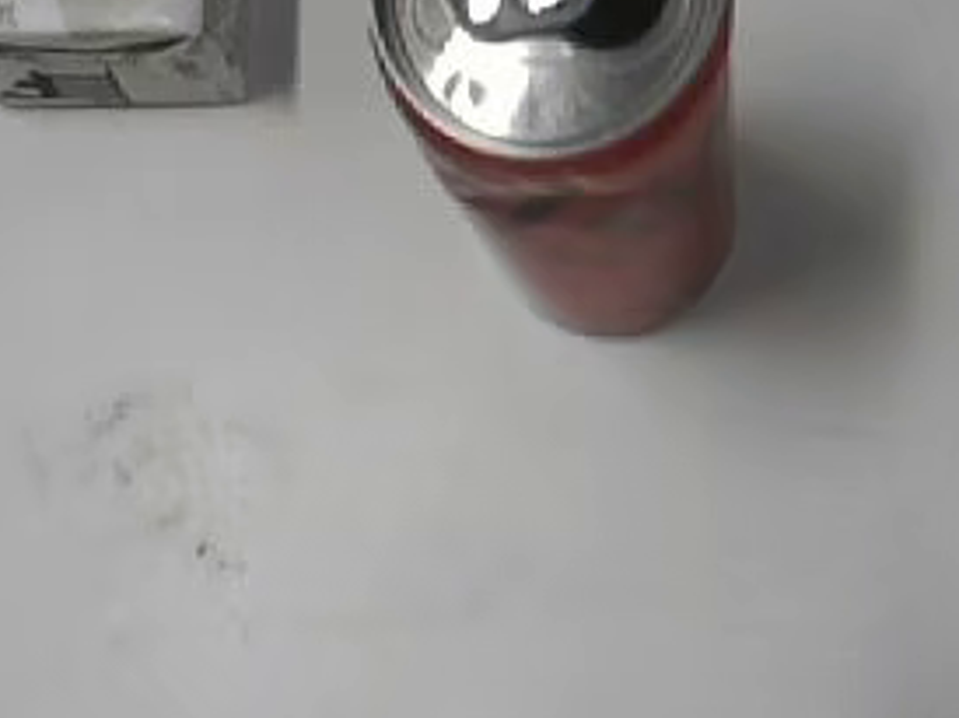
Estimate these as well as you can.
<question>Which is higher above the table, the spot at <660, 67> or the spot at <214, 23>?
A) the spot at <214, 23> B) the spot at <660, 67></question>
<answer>B</answer>
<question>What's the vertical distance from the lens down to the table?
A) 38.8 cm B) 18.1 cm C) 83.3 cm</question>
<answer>A</answer>
